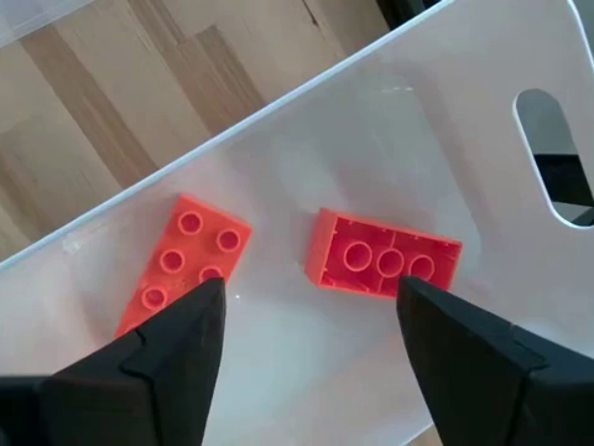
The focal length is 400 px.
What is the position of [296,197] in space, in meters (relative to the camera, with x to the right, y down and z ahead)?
(-0.001, -0.012, 0.186)

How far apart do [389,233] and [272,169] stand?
59 mm

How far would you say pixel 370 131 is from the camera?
0.19m

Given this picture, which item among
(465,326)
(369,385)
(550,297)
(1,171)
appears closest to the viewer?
(465,326)

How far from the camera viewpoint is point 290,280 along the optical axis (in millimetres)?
193

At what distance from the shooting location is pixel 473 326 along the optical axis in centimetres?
7.7

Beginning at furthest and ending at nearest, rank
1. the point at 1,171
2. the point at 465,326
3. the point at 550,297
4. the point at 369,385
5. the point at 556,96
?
the point at 369,385, the point at 550,297, the point at 1,171, the point at 556,96, the point at 465,326

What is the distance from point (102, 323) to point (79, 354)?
17 mm

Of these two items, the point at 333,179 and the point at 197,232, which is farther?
the point at 333,179

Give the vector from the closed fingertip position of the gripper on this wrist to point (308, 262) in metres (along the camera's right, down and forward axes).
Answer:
(0.001, -0.001, 0.081)

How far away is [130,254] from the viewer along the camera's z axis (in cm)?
17.7

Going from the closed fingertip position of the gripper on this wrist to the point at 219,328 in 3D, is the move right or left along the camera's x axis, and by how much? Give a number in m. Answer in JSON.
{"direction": "left", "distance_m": 0.023}

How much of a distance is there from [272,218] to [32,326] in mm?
111

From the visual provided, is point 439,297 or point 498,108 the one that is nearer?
point 439,297

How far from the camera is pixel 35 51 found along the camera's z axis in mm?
153

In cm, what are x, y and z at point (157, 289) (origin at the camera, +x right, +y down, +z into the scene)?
(-5.4, 2.6, 15.3)

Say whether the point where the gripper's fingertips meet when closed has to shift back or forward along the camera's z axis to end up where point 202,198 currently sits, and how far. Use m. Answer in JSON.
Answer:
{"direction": "forward", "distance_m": 0.065}

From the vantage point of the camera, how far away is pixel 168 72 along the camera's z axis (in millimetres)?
167

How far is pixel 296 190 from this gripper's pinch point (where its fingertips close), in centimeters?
8.3

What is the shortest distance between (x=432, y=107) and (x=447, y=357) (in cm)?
14.0

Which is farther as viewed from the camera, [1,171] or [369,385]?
[369,385]

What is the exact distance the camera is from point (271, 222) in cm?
18.5

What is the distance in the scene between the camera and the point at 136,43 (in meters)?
0.16

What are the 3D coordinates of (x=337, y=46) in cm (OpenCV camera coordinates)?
(1.8, -8.1, 18.5)

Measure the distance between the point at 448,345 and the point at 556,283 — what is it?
12.6 centimetres

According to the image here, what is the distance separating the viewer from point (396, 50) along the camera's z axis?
0.584ft
